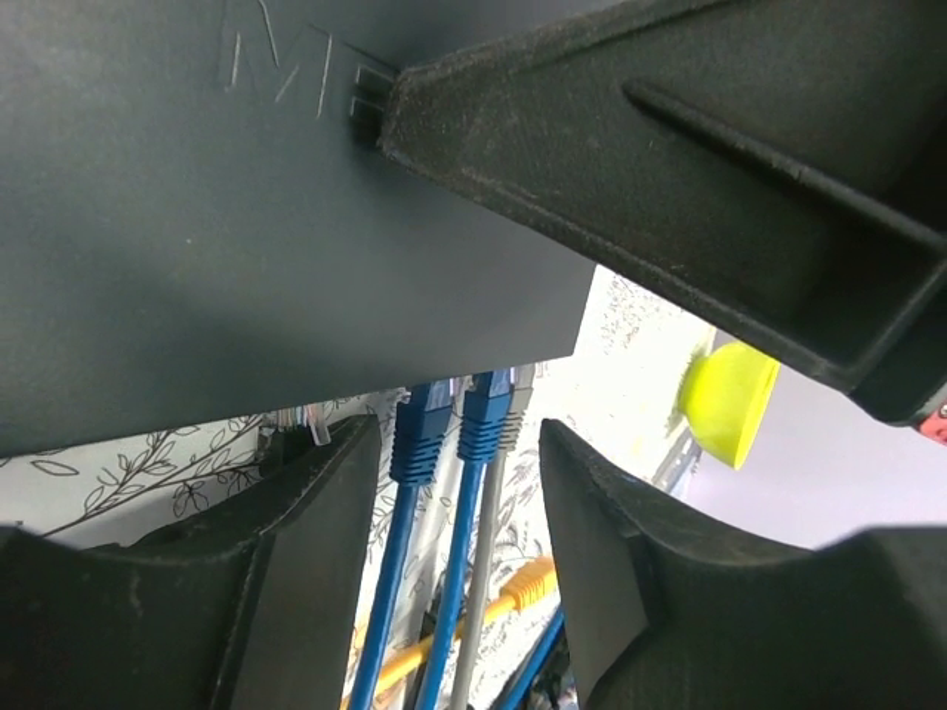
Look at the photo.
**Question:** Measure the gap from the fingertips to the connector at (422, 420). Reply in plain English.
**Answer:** The gap between the jaw tips and the connector at (422, 420) is about 12 mm.

